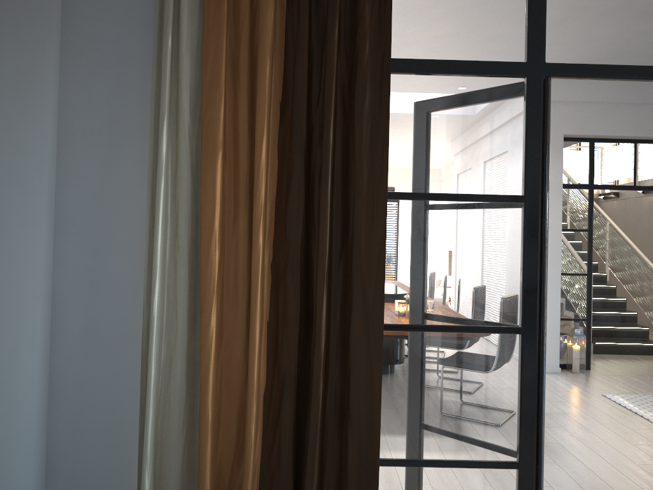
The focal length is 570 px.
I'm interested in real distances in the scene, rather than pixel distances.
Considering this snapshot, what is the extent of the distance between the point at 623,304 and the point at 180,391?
8217mm

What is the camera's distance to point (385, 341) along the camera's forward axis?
7.22ft

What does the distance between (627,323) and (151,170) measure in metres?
8.09

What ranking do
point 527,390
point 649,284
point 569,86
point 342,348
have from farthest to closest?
point 649,284 → point 569,86 → point 527,390 → point 342,348

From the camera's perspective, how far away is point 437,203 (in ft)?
7.26

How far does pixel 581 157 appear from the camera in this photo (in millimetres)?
6622

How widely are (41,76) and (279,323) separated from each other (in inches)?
44.5

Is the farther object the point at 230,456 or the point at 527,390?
the point at 527,390

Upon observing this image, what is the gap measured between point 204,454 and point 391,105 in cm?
143

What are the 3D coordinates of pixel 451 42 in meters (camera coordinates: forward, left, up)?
(2.22, -0.49, 0.74)

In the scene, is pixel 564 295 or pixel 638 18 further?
pixel 564 295

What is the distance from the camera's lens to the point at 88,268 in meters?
1.97

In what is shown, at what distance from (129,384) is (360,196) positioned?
40.7 inches

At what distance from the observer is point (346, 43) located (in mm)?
1908

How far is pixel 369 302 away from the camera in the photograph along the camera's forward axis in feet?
5.94

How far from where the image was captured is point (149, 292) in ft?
6.31

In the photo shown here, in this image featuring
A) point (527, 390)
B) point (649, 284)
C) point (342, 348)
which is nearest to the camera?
point (342, 348)

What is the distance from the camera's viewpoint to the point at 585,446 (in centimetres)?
406

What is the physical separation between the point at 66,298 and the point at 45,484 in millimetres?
648

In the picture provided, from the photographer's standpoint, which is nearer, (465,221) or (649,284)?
(465,221)

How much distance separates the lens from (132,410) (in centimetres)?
197

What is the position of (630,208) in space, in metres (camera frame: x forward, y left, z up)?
(10.98, -5.91, 0.41)

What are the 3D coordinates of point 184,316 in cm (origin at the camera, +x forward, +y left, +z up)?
(190, 48, -29)
